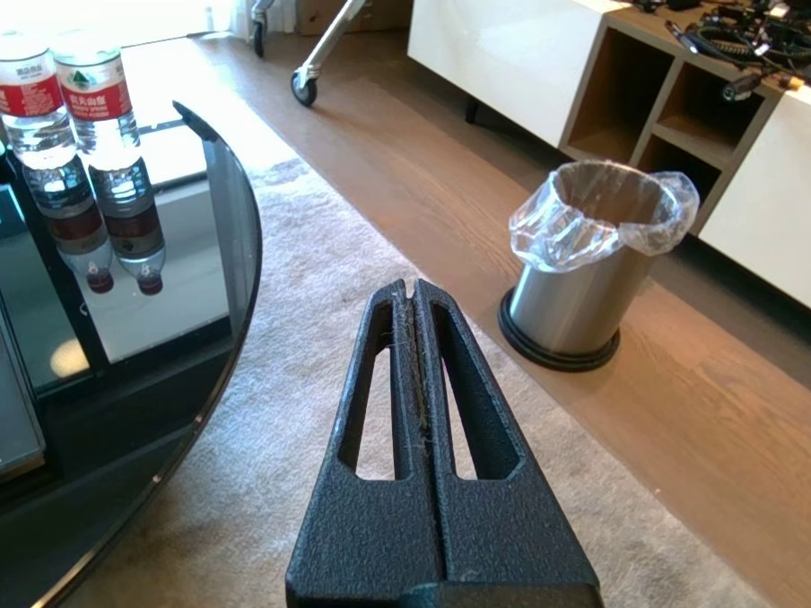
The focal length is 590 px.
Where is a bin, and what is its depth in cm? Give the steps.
Location: (560, 312)
Edges: (522, 353), (632, 168)
Apparent size = √((632 − 522)² + (353 − 168)²) = 215 px
Physical size ≈ 36.1 cm
Depth = focal length × physical size / apparent size = 590 × 36.1 / 215 = 99.1 cm
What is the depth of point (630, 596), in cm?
79.0
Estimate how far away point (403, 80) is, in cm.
185.1
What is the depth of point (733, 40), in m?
1.038
